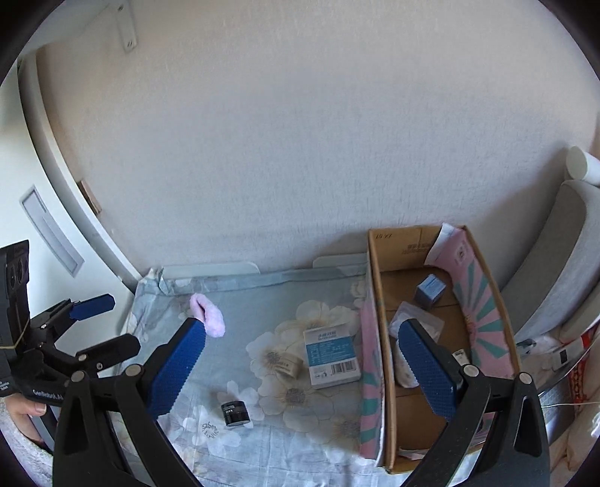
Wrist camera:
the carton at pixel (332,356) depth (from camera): 11 inches
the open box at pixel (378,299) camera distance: 10 inches
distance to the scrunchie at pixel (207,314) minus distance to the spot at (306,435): 4 inches
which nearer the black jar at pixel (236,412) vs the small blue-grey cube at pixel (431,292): The black jar
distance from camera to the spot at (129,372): 2 inches
